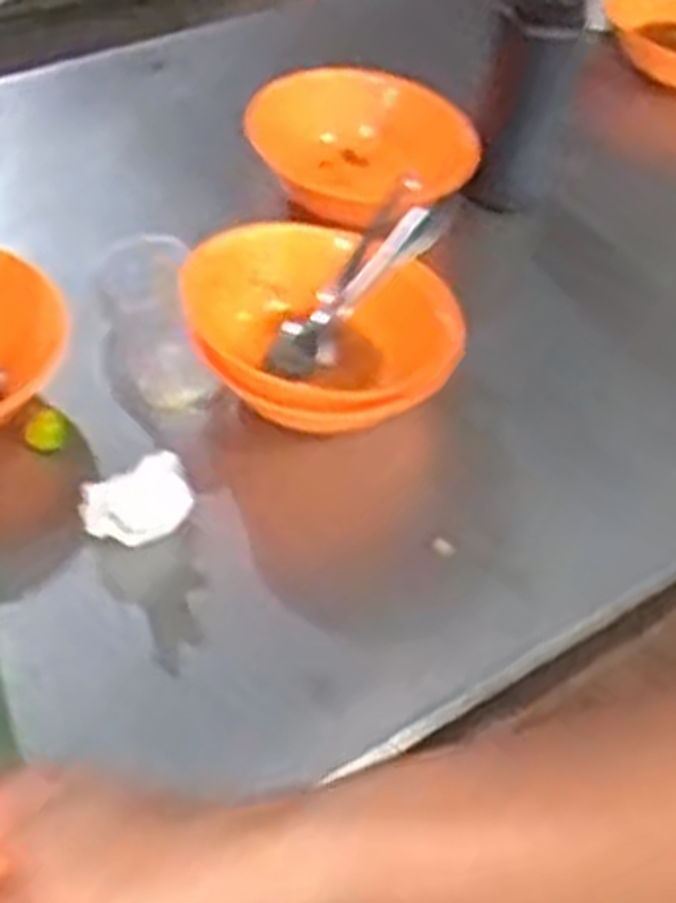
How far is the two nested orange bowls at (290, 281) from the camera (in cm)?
80.0
